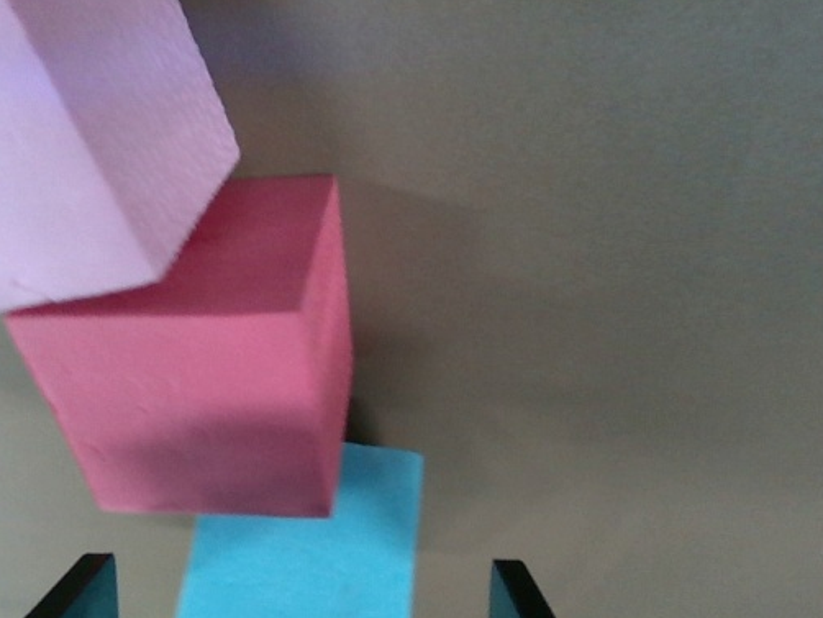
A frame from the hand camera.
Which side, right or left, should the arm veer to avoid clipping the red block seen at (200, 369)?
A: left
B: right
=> B
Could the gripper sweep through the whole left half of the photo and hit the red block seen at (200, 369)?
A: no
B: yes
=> B
